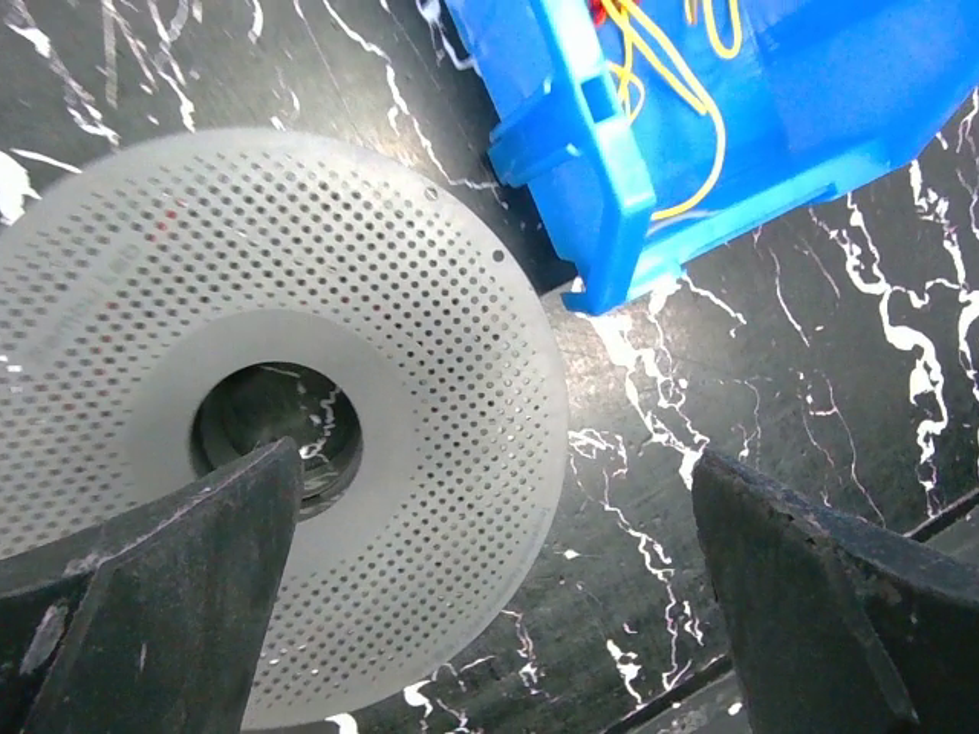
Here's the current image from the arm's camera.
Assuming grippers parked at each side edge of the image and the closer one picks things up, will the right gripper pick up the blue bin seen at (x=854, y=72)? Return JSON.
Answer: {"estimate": "yes"}
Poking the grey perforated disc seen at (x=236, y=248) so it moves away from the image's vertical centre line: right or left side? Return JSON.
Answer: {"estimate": "right"}
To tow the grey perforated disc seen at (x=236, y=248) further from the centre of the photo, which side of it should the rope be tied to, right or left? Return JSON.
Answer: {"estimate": "left"}
